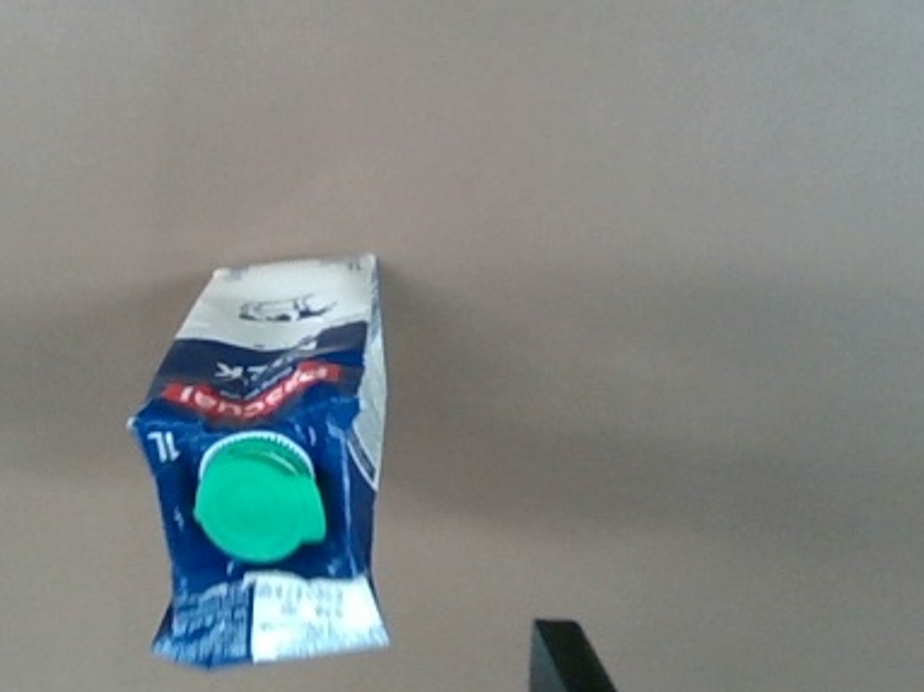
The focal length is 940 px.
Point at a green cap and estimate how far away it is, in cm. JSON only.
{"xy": [259, 509], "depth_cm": 24.5}
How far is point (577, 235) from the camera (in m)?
0.42
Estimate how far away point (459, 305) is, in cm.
43.0
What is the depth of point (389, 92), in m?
0.41
